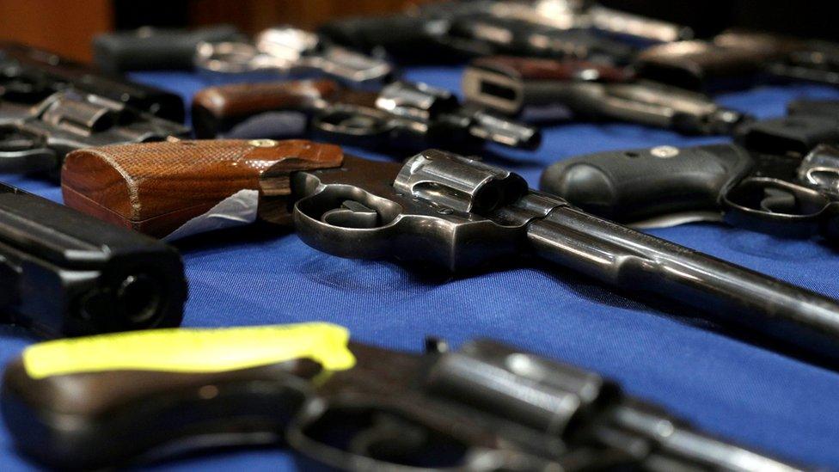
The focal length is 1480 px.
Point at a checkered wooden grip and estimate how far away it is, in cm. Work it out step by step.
Pixel: (182, 178)
Opposite edges: (64, 193), (342, 157)
Size in the image = sqrt((342 - 64)^2 + (193 - 157)^2) = 280 px
Physical size: about 10.6 cm
Depth = focal length * physical size / size in the image = 1480 * 10.6 / 280 = 56.0 cm
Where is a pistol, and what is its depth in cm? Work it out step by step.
Pixel: (355, 115)
Opposite edges: (192, 105), (538, 131)
Size in the image = sqrt((538 - 192)^2 + (131 - 105)^2) = 347 px
Physical size: about 16.6 cm
Depth = focal length * physical size / size in the image = 1480 * 16.6 / 347 = 70.8 cm
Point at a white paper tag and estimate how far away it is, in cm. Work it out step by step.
Pixel: (222, 215)
Opposite edges: (163, 240), (259, 199)
Size in the image = sqrt((259 - 163)^2 + (240 - 199)^2) = 104 px
Physical size: about 4.0 cm
Depth = focal length * physical size / size in the image = 1480 * 4.0 / 104 = 56.9 cm
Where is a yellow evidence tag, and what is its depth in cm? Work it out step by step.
Pixel: (191, 351)
Opposite edges: (23, 358), (348, 340)
Size in the image = sqrt((348 - 23)^2 + (358 - 340)^2) = 325 px
Physical size: about 9.7 cm
Depth = focal length * physical size / size in the image = 1480 * 9.7 / 325 = 44.2 cm
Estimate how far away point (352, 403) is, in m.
0.427
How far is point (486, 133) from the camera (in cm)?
70.1
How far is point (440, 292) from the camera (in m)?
0.549
